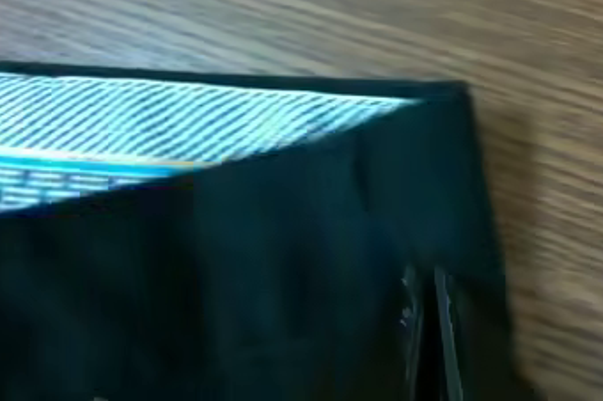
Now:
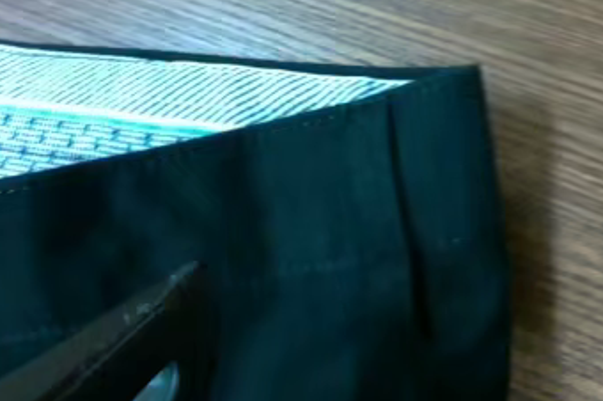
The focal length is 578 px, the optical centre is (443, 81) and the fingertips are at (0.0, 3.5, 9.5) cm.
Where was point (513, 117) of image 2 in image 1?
[494, 135]
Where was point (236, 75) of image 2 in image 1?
[142, 92]
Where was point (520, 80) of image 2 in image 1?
[499, 88]
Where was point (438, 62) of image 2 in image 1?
[399, 70]
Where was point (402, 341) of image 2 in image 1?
out of view
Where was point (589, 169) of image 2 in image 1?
[588, 194]
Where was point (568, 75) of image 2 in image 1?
[557, 80]
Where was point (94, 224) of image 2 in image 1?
out of view
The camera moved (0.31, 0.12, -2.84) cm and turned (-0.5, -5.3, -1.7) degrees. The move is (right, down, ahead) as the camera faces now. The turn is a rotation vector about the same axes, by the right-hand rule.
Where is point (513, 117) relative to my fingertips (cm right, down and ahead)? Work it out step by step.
In image 1: (494, 135)
Lens distortion: small
With the camera's turn undone = (494, 135) rotated by (0.5, 5.3, 1.7) degrees = (547, 133)
Shift in x = 547 - 513 = 34 px
Pixels from centre = 547 - 443 = 104 px
Depth = (focal length × move right - pixels from centre × move ahead) / shift = (578 × 0.31 - 104 × (-2.84)) / 34 = (179.18 - (-295.36)) / 34 = 474.54 / 34 = 14.0 cm
Right of the camera = (x - centre x) × depth / focal length = (513 - 443) × 14.0 / 578 = 1.7 cm
Down from the camera = (y - centre y) × depth / focal length = (117 - 81) × 14.0 / 578 = 0.9 cm
From the fingertips = (right, down, depth) - fingertips = (1.7, 0.9, 14.0) - (0.0, 3.5, 9.5) = (1.7, -2.6, 4.5) cm
Is that point where the fingertips would close? no
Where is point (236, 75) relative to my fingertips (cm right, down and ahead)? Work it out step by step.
In image 1: (142, 92)
Lens distortion: small
With the camera's turn undone = (142, 92) rotated by (0.5, 5.3, 1.7) degrees = (207, 79)
Shift in x = 207 - 236 = -29 px
Pixels from centre = 207 - 443 = -236 px
Depth = (focal length × move right - pixels from centre × move ahead) / shift = (578 × 0.31 - (-236) × (-2.84)) / (-29) = (179.18 - 670.24) / (-29) = -491.06 / (-29) = 16.9 cm
Right of the camera = (x - centre x) × depth / focal length = (236 - 443) × 16.9 / 578 = -6.1 cm
Down from the camera = (y - centre y) × depth / focal length = (75 - 81) × 16.9 / 578 = -0.2 cm
From the fingertips = (right, down, depth) - fingertips = (-6.1, -0.2, 16.9) - (0.0, 3.5, 9.5) = (-6.1, -3.7, 7.4) cm
Is that point where the fingertips would close? no
